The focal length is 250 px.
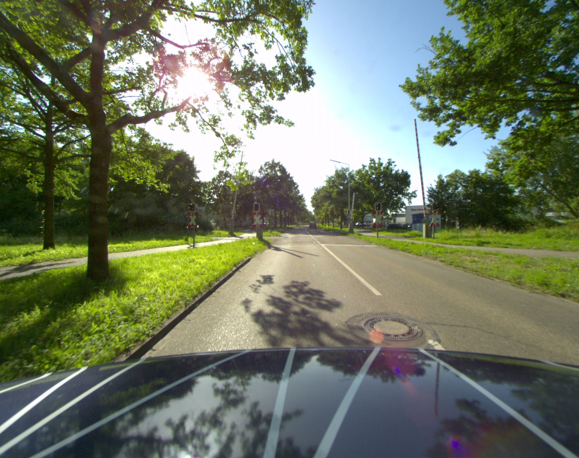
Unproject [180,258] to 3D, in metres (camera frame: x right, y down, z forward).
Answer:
(-4.19, 1.13, 9.66)

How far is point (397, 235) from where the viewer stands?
25037mm

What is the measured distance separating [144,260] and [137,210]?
23.0m

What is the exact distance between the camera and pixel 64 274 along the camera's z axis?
738cm

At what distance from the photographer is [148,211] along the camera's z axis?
30.4 meters

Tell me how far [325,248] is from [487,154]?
38.4 metres

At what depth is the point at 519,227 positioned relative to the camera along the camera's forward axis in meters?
32.4

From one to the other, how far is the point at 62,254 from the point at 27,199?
32.4 m

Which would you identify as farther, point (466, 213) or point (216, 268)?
point (466, 213)

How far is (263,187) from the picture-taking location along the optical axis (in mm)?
47941

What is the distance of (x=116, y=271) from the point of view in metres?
7.48

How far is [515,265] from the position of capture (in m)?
8.20

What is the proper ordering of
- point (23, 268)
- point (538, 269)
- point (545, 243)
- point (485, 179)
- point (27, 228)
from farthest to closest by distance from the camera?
point (485, 179)
point (27, 228)
point (545, 243)
point (23, 268)
point (538, 269)

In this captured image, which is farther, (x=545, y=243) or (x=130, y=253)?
(x=545, y=243)

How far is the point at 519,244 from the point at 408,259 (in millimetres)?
9104

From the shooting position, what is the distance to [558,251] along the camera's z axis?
1144cm

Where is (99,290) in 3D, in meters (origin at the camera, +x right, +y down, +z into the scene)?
(-3.96, 1.29, 5.32)

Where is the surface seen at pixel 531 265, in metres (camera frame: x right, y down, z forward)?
(7.93, 1.20, 8.06)

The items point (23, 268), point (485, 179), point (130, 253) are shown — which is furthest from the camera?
point (485, 179)

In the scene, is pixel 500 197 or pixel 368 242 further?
pixel 500 197

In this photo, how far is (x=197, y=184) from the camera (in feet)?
130

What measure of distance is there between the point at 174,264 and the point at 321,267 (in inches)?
201

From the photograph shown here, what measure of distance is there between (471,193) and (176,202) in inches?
1630
